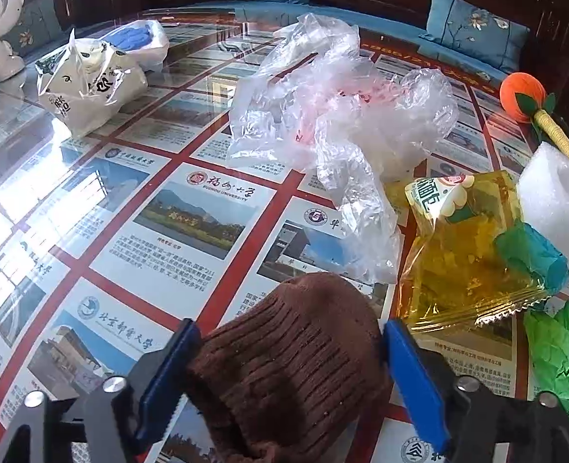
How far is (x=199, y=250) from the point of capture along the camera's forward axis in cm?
15.6

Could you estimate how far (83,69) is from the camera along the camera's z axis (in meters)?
0.224

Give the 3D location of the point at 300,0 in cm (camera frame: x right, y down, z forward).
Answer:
(7.6, -122.8, 129.2)

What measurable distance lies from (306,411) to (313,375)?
0.014 meters

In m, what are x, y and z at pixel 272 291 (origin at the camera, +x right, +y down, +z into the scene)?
(-0.005, 0.026, 0.134)

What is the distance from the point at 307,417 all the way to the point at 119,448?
6.9 cm

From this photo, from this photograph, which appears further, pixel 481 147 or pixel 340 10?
pixel 340 10

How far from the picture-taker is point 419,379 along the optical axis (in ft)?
0.250

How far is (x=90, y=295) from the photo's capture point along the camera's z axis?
0.435ft

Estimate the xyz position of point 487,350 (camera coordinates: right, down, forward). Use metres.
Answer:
(0.105, 0.061, 0.125)

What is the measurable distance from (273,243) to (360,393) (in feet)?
0.291

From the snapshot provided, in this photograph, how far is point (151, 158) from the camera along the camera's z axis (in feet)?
0.674

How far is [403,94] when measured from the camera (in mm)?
152

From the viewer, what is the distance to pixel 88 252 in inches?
5.88

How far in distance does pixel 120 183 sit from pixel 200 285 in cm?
10.3

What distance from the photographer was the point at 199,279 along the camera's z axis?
0.475ft

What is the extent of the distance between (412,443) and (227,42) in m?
0.535

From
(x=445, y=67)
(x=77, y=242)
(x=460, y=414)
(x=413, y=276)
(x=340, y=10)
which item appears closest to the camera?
(x=460, y=414)

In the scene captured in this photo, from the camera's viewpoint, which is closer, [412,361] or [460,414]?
[460,414]

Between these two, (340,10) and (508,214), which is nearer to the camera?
(508,214)

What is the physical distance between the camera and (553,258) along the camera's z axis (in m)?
0.121

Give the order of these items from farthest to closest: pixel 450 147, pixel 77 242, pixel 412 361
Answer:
pixel 450 147 → pixel 77 242 → pixel 412 361

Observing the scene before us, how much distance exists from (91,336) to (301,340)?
0.099 meters
